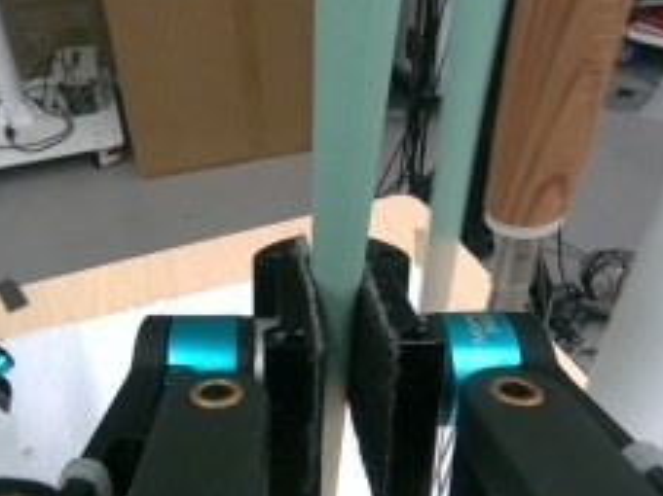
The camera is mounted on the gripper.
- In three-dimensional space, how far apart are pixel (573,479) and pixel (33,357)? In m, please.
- about 0.54 metres
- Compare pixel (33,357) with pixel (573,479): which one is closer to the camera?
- pixel (573,479)
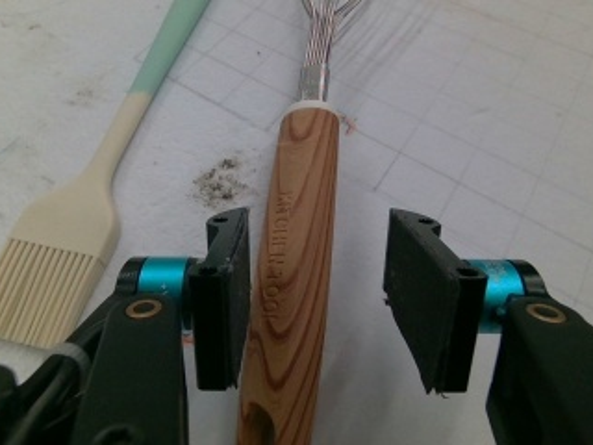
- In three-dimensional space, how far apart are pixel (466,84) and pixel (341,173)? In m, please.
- about 0.07 metres
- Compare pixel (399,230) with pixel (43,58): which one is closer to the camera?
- pixel (399,230)
